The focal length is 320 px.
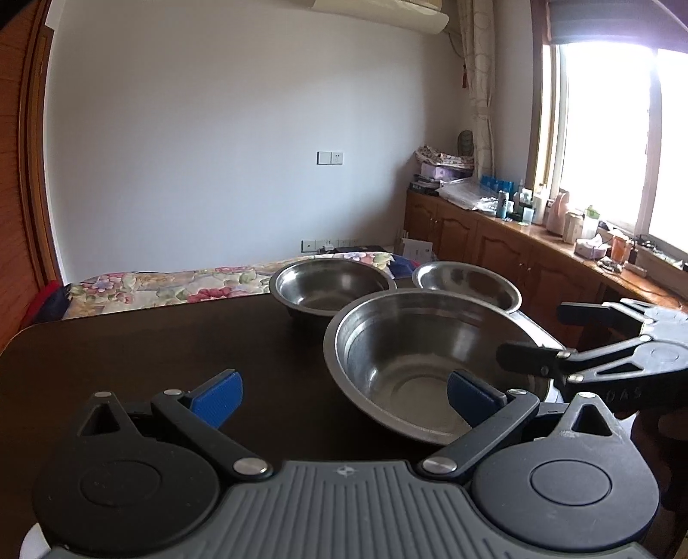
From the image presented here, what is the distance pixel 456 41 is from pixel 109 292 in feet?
8.416

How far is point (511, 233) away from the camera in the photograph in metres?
1.329

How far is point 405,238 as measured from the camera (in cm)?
205.3

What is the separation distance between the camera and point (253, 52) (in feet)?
4.574

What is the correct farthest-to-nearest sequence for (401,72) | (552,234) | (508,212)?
(401,72), (508,212), (552,234)

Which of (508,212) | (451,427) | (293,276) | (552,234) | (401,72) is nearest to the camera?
(451,427)

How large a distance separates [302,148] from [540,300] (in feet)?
5.092

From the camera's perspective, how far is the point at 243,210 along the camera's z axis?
1.850m

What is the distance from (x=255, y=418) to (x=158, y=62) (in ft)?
6.703

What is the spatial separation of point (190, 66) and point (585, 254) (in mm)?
2208

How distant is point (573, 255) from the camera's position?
104.5 cm

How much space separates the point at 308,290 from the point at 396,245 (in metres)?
1.804

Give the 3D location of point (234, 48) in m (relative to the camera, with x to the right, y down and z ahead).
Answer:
(-0.652, -1.460, 1.345)

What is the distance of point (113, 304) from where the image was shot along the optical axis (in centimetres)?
91.4

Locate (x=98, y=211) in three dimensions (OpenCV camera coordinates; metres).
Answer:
(-1.546, -0.549, 1.495)

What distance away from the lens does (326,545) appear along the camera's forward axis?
4.2cm

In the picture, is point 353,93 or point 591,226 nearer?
point 591,226

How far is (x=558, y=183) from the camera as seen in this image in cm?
147.1

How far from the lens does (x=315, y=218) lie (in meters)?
2.023

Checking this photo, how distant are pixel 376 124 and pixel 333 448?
2.061m

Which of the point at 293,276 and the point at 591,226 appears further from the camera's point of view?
the point at 591,226

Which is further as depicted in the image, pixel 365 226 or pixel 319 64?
pixel 365 226

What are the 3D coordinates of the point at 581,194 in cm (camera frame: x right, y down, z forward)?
(130.1, -58.6, 135.8)
